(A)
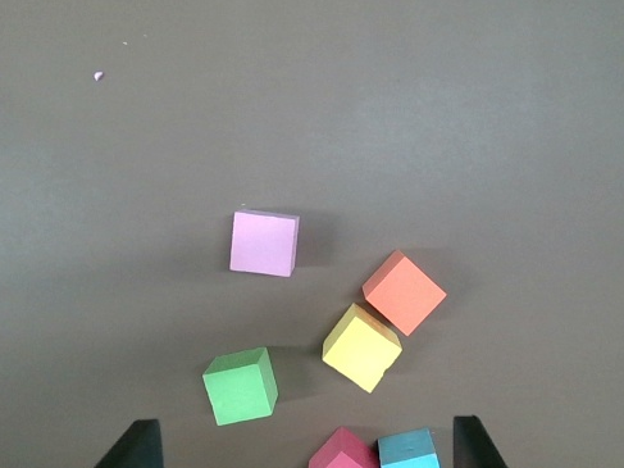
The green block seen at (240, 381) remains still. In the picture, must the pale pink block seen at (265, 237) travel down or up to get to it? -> down
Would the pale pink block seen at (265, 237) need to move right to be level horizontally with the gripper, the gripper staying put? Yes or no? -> Yes
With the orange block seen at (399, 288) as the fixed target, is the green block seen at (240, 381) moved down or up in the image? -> up
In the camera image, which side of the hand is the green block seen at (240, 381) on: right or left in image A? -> left
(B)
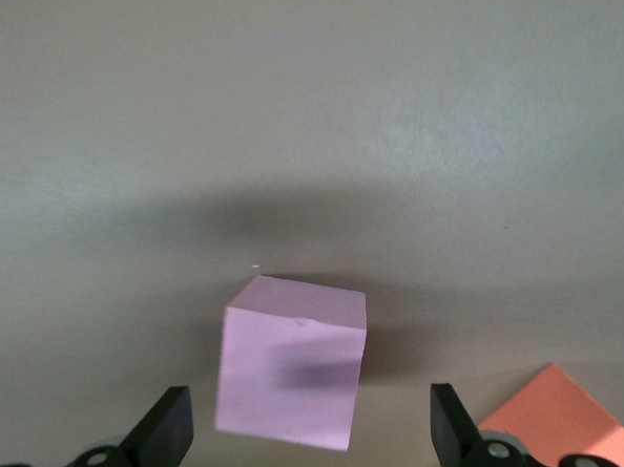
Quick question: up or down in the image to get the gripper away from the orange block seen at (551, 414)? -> up
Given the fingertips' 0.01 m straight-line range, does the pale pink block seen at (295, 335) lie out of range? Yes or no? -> Yes
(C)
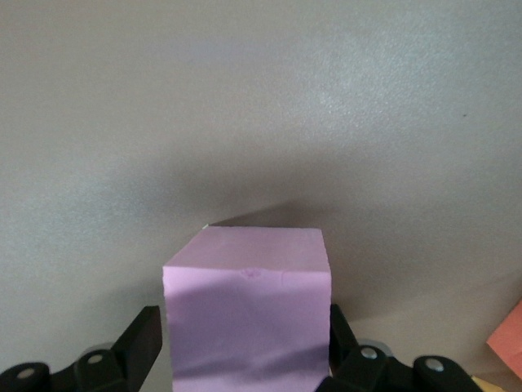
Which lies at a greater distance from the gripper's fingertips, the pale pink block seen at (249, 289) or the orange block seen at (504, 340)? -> orange block
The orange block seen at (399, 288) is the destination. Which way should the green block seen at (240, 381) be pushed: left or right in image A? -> right
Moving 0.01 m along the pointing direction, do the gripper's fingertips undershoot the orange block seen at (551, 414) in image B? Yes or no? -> Yes
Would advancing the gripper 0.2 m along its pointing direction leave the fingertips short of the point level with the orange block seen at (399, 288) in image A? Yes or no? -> Yes
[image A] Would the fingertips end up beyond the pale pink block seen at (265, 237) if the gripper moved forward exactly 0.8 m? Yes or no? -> Yes
